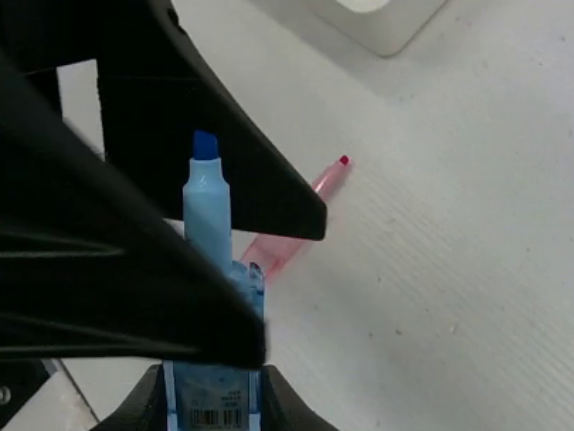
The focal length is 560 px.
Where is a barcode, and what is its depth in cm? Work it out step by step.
Position in the image: (201, 418)
Edge pixels: (190, 418), (241, 419)
Span in the image = √((241 - 190)² + (419 - 418)²) = 51 px
True span ≈ 1.2 cm
Depth = focal length · true span / span in the image = 560 · 1.2 / 51 = 13.2 cm
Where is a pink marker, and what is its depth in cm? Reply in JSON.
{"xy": [271, 253], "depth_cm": 34.6}
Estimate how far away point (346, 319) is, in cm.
32.9
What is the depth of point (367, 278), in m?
0.328
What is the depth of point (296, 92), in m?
0.372
